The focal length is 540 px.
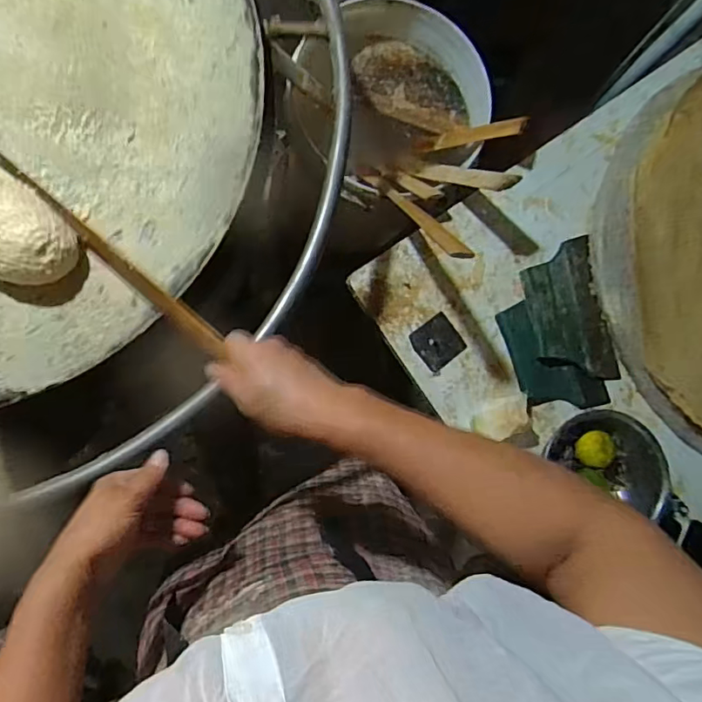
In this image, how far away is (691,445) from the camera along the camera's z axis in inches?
30.11

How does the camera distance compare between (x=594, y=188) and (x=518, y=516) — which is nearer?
(x=518, y=516)

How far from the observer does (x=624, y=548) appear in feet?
1.090

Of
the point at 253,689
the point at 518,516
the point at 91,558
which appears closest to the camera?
the point at 253,689

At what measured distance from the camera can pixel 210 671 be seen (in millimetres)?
265

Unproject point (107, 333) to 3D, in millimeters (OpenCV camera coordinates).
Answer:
(-221, -16, 479)

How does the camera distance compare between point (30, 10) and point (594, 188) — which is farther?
point (594, 188)

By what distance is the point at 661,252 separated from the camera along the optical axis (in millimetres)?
783

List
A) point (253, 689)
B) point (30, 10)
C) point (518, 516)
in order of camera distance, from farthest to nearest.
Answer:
1. point (30, 10)
2. point (518, 516)
3. point (253, 689)

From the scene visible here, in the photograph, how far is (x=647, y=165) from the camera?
759 millimetres

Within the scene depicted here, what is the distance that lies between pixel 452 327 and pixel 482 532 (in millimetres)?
396

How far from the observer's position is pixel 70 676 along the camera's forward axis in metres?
0.374

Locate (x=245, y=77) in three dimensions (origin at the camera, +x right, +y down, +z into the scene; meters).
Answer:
(-0.104, -0.265, 0.531)

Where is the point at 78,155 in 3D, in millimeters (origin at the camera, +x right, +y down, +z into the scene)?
(-252, -180, 493)

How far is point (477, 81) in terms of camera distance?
2.628 ft

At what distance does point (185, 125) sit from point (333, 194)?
0.156 meters

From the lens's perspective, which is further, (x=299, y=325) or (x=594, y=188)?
(x=299, y=325)

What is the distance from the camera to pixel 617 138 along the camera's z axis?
2.700ft

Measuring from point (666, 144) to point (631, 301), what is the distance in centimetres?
22.7

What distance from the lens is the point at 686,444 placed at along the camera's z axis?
2.512 ft

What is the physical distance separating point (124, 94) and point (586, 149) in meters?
0.623

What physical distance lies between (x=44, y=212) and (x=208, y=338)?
6.79 inches

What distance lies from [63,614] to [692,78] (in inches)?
38.92
